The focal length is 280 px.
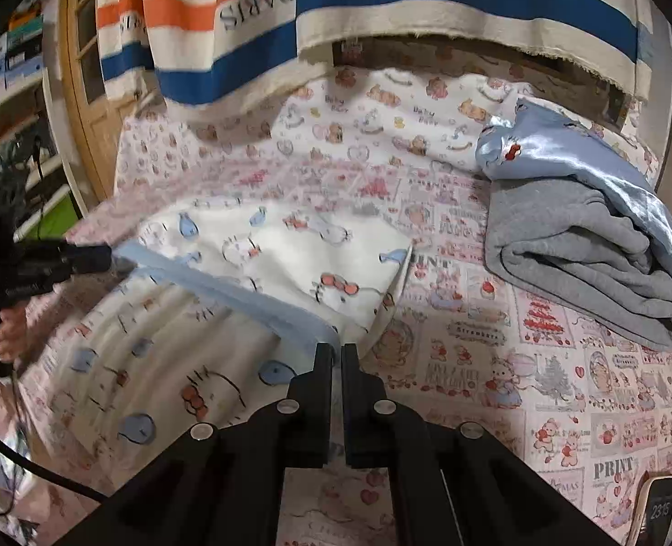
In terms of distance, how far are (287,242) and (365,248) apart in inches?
2.22

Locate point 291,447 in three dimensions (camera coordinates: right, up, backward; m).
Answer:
(-0.012, -0.046, -0.062)

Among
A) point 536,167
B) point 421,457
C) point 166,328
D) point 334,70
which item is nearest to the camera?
point 421,457

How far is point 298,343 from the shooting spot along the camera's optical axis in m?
0.152

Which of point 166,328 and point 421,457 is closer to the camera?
point 421,457

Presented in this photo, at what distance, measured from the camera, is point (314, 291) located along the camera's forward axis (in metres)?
0.171

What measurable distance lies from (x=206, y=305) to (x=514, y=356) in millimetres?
207

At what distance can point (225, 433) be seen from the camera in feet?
0.207

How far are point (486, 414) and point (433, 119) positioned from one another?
1.197ft

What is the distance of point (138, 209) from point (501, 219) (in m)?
0.478

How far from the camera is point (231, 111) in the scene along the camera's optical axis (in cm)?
35.2

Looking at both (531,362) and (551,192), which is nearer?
(531,362)

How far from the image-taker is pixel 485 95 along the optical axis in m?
0.281

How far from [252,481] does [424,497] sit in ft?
0.120

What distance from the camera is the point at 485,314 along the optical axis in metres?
0.182

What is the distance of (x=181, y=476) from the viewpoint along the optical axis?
4.5 cm

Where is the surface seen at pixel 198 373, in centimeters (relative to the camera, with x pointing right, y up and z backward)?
(-7.6, -5.5, -13.5)

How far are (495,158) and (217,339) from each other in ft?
0.915

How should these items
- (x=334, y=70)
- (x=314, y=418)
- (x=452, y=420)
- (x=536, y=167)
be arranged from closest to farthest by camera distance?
(x=314, y=418) < (x=452, y=420) < (x=536, y=167) < (x=334, y=70)

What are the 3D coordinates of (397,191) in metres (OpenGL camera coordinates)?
(0.074, 0.099, -0.325)

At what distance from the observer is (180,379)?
130mm

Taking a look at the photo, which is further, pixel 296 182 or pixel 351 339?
pixel 296 182

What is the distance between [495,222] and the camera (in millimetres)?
212
